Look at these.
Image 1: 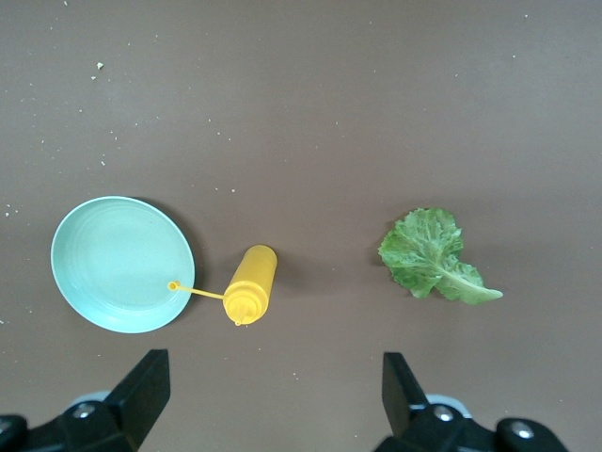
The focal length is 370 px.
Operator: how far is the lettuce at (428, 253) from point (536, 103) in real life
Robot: 23.5cm
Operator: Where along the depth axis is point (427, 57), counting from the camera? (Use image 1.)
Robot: 45.0cm
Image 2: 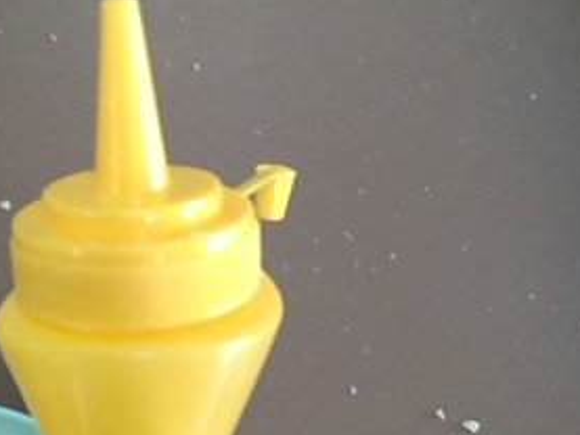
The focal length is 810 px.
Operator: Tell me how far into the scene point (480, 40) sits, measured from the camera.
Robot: 40.4cm
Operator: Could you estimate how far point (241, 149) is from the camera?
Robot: 38.1cm
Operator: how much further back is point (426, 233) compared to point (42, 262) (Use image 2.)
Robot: 28.8cm
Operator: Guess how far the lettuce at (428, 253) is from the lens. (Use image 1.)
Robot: 48.9cm
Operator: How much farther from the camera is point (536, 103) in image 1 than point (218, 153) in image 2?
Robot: 8.0cm
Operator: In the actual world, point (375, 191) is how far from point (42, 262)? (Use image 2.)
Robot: 29.3cm
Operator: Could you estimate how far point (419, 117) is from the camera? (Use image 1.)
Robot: 46.7cm
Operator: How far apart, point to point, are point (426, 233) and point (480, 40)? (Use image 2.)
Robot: 9.6cm
